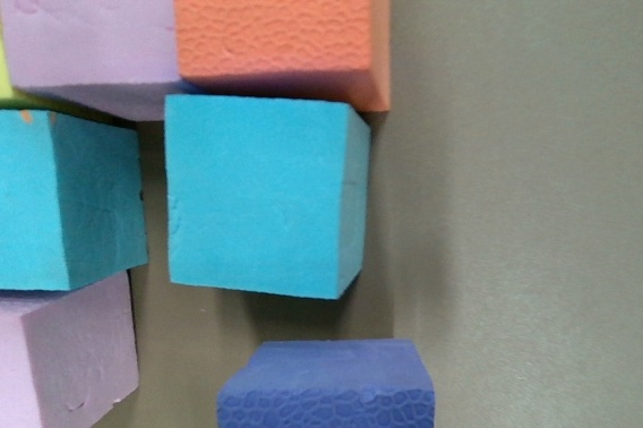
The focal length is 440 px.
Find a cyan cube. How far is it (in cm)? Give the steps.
Position in the image: (267, 172)
Endpoints: (258, 291), (269, 99)
Apparent span = sqrt((269 - 258)^2 + (291 - 99)^2) = 192 px
Actual span: about 5.9 cm
Depth = focal length * actual span / apparent span = 440 * 5.9 / 192 = 13.5 cm
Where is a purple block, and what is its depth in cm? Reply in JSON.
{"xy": [325, 421], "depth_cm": 11.7}
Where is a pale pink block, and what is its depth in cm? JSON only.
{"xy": [69, 365], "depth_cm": 17.3}
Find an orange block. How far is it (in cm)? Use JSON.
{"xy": [323, 50], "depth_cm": 12.5}
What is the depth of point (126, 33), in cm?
13.3
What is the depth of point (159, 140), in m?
0.199
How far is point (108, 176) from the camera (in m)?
0.176
